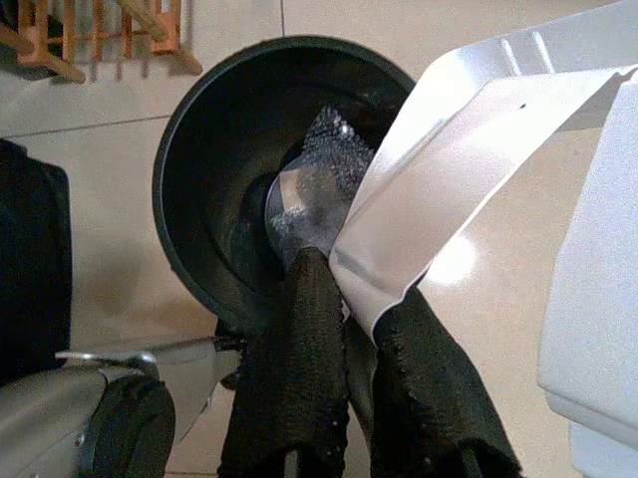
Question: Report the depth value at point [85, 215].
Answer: 63.9 centimeters

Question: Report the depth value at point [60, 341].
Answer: 62.0 centimeters

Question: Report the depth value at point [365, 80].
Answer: 34.5 centimeters

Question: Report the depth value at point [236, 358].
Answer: 49.5 centimeters

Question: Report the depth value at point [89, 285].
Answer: 63.6 centimeters

